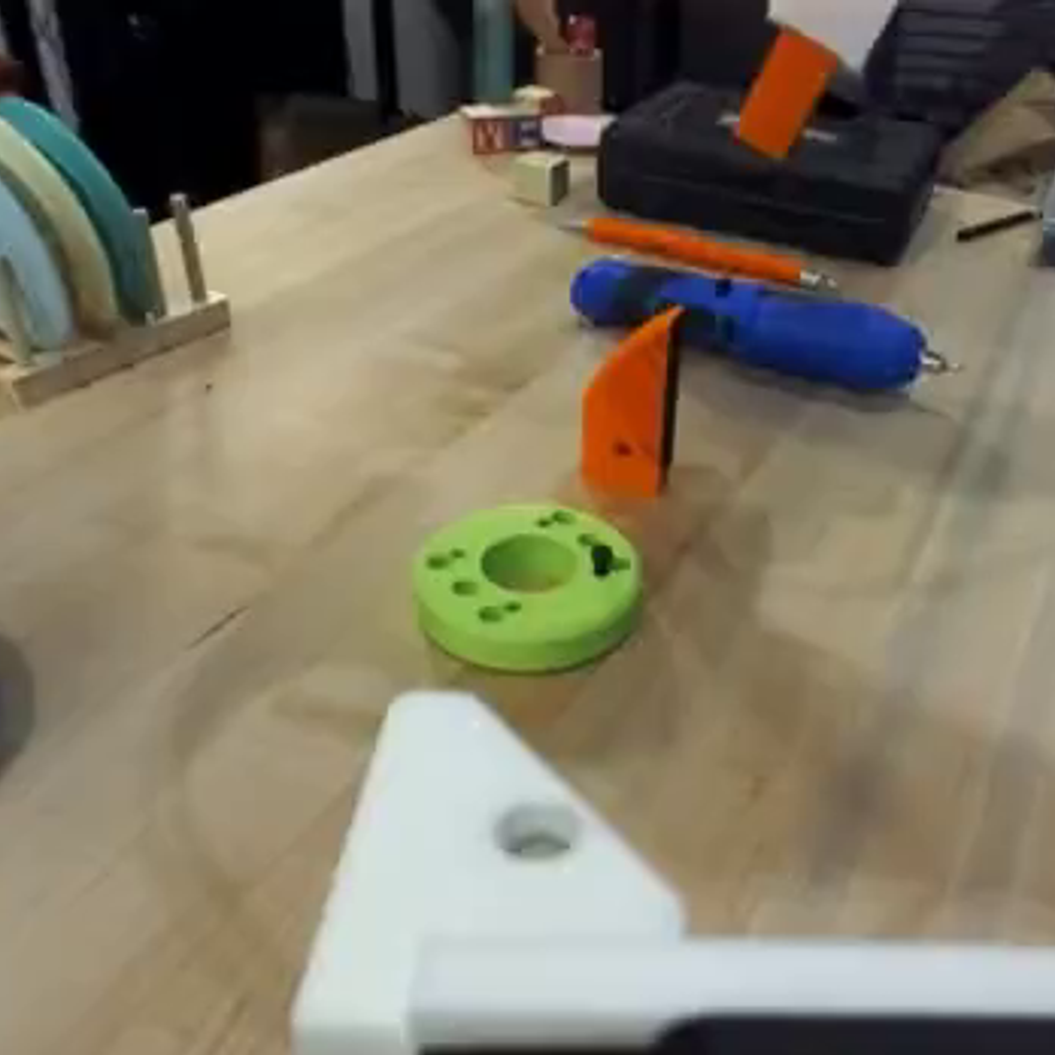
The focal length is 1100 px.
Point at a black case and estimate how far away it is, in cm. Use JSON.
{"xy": [829, 198], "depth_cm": 76.0}
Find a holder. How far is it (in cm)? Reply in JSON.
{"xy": [40, 374], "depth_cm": 53.4}
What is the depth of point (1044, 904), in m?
0.348
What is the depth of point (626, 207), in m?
0.814
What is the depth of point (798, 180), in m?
0.759
